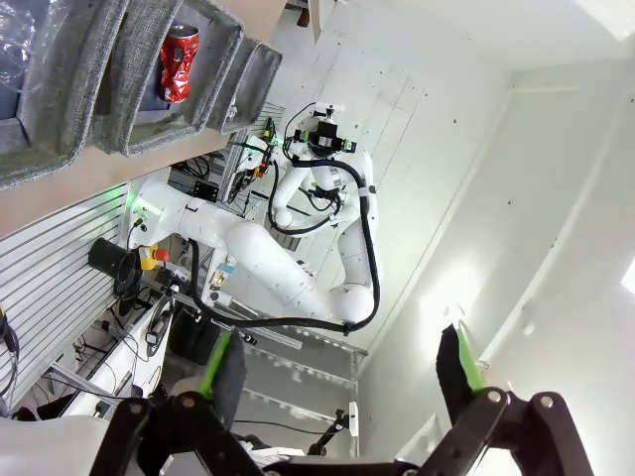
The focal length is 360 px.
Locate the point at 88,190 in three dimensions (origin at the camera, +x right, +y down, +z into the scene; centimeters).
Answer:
(-34.8, -7.8, 45.3)

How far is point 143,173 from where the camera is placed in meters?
0.618

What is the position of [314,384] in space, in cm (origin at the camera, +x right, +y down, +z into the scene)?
(-9.5, 155.4, 374.7)

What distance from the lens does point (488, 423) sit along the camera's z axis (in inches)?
3.22

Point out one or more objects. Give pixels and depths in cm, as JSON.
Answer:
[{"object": "red can", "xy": [180, 64], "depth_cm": 47.3}]

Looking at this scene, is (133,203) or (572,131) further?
(572,131)

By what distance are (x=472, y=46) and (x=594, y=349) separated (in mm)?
3125

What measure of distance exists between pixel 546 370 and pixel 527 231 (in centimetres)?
106.5

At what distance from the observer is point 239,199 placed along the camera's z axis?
93.33 inches

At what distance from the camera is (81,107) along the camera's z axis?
10.72 inches

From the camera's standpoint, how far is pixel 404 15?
309.4 cm

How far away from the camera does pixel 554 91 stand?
7.980 feet

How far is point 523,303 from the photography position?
83.05 inches

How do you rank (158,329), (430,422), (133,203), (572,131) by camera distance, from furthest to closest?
(430,422), (572,131), (158,329), (133,203)

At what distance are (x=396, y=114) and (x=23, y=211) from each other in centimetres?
357.4

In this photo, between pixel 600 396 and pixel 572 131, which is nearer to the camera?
pixel 600 396

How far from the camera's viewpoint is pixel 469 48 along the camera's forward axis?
10.333 ft

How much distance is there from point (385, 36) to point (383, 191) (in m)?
1.646
